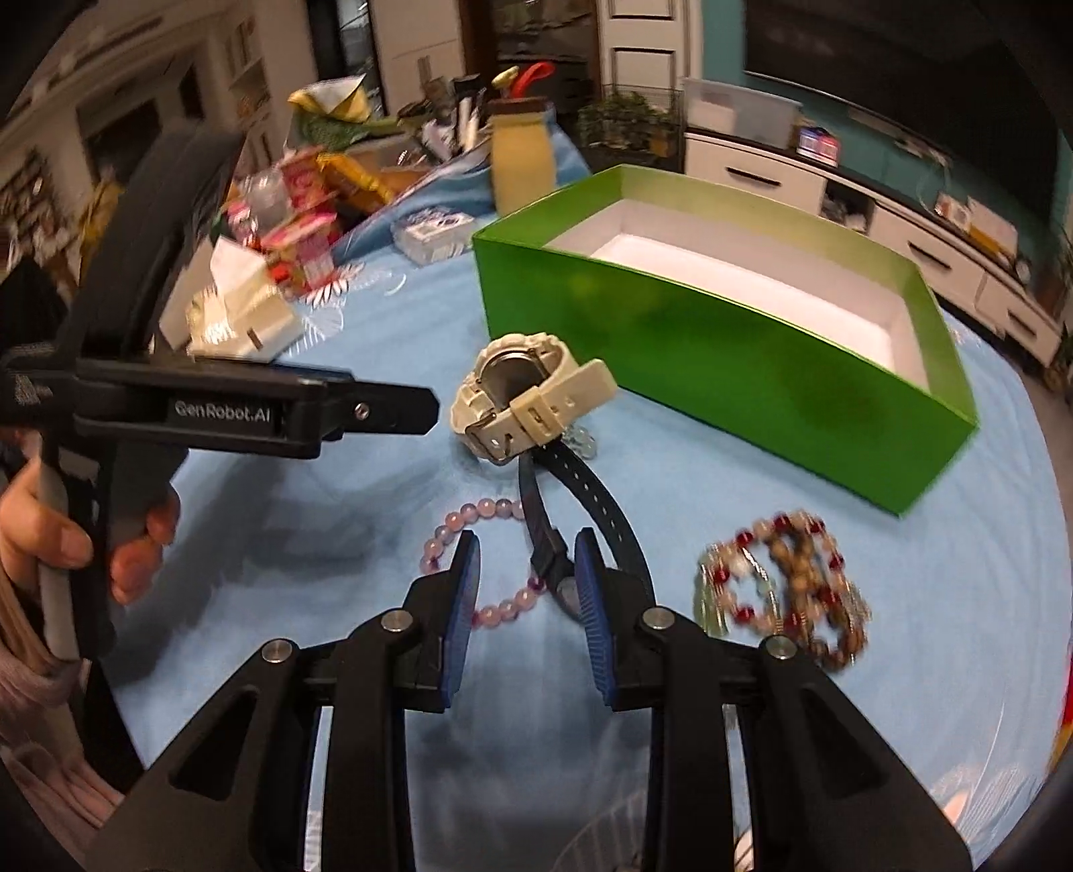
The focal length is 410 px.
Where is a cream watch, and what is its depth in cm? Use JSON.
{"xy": [534, 407], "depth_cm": 16.2}
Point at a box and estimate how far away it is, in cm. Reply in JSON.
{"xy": [731, 307], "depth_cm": 14.6}
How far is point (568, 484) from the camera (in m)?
0.181
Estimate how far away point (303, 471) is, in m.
0.199
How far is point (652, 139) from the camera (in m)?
1.463
